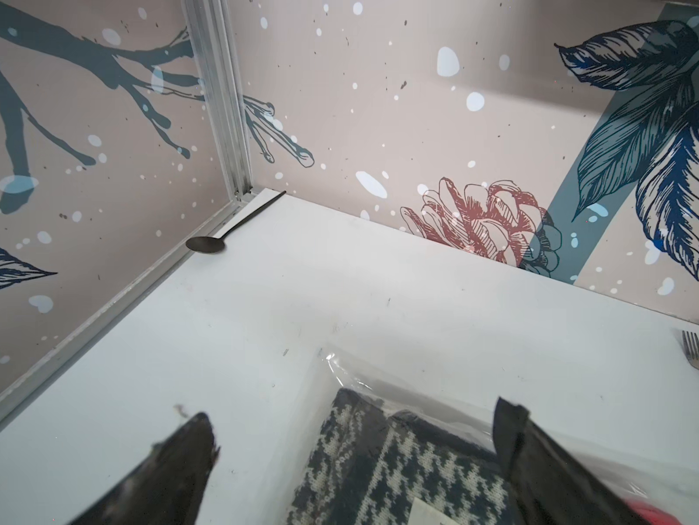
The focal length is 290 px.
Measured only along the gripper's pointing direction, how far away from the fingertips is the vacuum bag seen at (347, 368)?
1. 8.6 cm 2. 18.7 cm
2
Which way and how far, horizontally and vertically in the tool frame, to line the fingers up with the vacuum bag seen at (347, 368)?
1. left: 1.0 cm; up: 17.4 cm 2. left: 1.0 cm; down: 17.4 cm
2
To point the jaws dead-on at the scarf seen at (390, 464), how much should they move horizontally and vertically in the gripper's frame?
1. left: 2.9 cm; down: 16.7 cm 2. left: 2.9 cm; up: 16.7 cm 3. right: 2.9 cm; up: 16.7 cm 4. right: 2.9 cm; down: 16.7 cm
4
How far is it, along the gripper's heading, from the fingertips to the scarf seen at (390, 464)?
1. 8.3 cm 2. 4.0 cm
1
